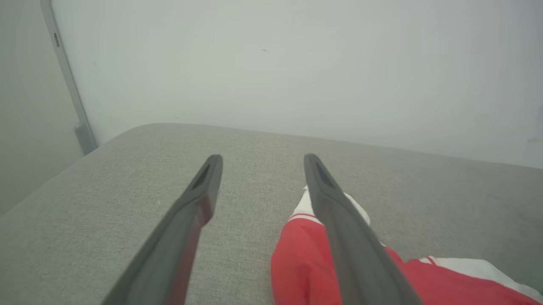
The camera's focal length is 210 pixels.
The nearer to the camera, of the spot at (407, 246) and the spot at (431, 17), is the spot at (407, 246).
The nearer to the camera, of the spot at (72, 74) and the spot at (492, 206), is the spot at (492, 206).
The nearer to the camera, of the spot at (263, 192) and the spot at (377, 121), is the spot at (263, 192).
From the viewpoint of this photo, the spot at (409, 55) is 51.9 cm away.
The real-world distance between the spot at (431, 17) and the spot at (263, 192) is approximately 57.6 cm.
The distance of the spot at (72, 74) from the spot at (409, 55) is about 99.7 cm.
